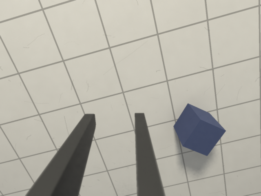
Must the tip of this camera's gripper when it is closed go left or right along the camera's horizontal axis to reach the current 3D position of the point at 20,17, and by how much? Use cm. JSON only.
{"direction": "left", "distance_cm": 9.5}

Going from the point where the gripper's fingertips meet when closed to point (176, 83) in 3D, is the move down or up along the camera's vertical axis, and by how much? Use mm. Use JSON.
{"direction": "up", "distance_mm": 28}

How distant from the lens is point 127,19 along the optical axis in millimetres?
182

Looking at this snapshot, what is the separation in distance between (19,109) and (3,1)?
0.361 feet

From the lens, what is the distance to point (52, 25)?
0.18 metres

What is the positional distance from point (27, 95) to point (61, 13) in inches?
3.74

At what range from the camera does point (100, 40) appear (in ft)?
0.62

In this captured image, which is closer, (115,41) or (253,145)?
(115,41)

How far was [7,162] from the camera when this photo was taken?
240mm

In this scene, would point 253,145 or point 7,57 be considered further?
point 253,145

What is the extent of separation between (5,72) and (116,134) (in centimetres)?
13.6

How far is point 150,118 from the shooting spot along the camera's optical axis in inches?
8.77

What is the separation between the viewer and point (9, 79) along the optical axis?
0.658ft

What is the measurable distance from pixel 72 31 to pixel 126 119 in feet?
0.36

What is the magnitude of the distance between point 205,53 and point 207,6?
44mm

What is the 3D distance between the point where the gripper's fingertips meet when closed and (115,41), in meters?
0.11

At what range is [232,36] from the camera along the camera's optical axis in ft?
0.63

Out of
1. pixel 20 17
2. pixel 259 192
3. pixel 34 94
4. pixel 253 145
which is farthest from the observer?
pixel 259 192

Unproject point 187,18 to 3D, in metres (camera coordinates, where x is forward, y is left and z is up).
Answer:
(0.183, -0.055, 0.077)

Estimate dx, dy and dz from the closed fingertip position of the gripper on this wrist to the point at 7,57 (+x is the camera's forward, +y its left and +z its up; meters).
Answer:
(0.085, 0.116, 0.053)

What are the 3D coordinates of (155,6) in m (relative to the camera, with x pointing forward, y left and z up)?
(0.179, -0.024, 0.086)

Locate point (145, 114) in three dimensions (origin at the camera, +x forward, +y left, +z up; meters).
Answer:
(0.220, -0.017, -0.019)

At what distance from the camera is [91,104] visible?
0.701 ft

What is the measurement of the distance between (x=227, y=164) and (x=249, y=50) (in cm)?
14.7

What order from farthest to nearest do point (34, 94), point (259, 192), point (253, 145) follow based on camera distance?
point (259, 192) → point (253, 145) → point (34, 94)

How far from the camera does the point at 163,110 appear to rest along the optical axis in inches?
8.63
